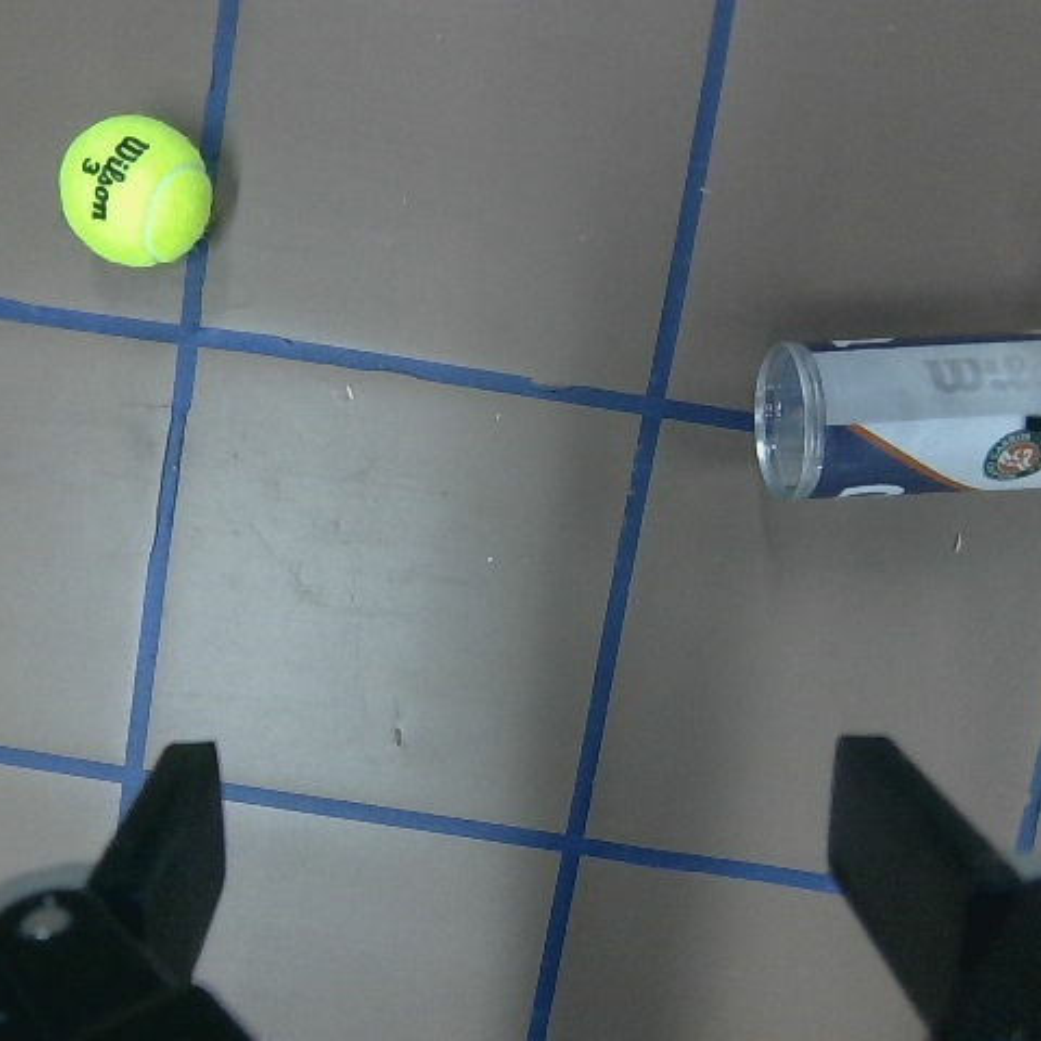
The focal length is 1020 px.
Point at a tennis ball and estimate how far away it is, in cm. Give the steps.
Location: (133, 178)
Endpoints: (61, 190), (211, 190)
Size in the image = 211 - 61 = 150 px
Physical size: about 6.5 cm
Distance from the camera = focal length * physical size / size in the image = 1020 * 6.5 / 150 = 44.2 cm
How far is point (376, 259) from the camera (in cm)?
50.2
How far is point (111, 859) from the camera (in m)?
0.112
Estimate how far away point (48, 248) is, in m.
0.502
